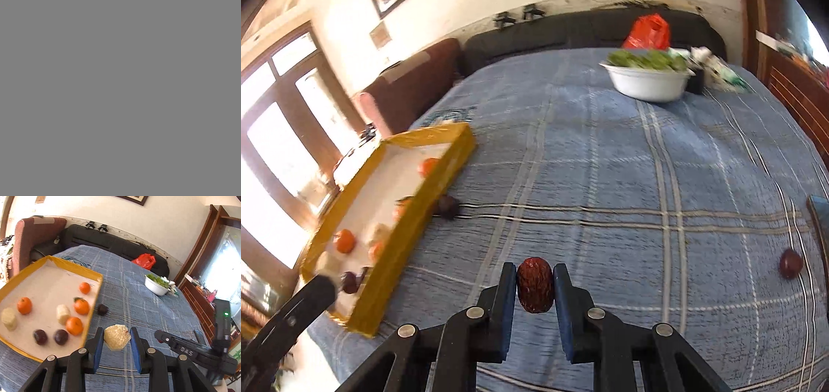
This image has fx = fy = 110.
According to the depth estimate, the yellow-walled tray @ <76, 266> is 0.348m from the camera.
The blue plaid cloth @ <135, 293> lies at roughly 0.422m from the camera.
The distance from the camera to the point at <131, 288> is 0.469m.
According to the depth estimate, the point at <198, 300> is 1.041m from the camera.
